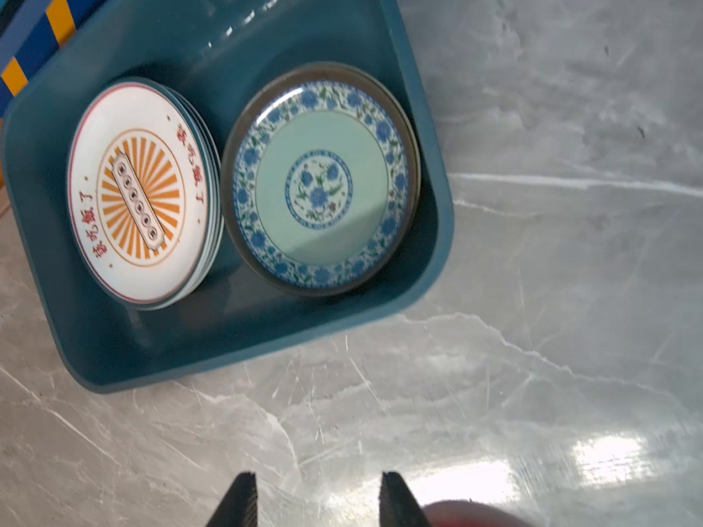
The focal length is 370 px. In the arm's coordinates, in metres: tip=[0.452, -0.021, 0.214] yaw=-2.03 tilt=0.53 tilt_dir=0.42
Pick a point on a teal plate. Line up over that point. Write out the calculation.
Teal plate: pixel (320, 159)
Spot straight below the gripper: (424, 315)
Gap right in the image ≈ -0.076 m
Gap up in the image ≈ 0.107 m
Image right, in the arm's axes = (cos(yaw), sin(yaw)) = (cos(-2.03), sin(-2.03)) = (-0.443, -0.896)
Image up, in the arm's axes = (-sin(yaw), cos(yaw)) = (0.896, -0.443)
Move = gap right * image right + gap up * image up = -0.076 * (-0.443, -0.896) + 0.107 * (0.896, -0.443) = (0.130, 0.021) m
Target = tip + move = (0.452, -0.021) + (0.130, 0.021) = (0.582, 0.000) m
Length of the move = sqrt(0.130^2 + 0.021^2) = 0.132 m
Lined up to begin with (within 0.02 m)? 0.132 >= 0.02, so no
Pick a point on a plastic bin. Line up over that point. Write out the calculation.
Plastic bin: pixel (206, 26)
Spot straight below the gripper: (424, 315)
Gap right in the image ≈ -0.167 m
Gap up in the image ≈ 0.205 m
Image right, in the arm's axes = (cos(yaw), sin(yaw)) = (cos(-2.03), sin(-2.03)) = (-0.443, -0.896)
Image up, in the arm's axes = (-sin(yaw), cos(yaw)) = (0.896, -0.443)
Move = gap right * image right + gap up * image up = -0.167 * (-0.443, -0.896) + 0.205 * (0.896, -0.443) = (0.258, 0.059) m
Target = tip + move = (0.452, -0.021) + (0.258, 0.059) = (0.710, 0.038) m
Length of the move = sqrt(0.258^2 + 0.059^2) = 0.265 m
Lined up to begin with (within 0.02 m)? 0.265 >= 0.02, so no
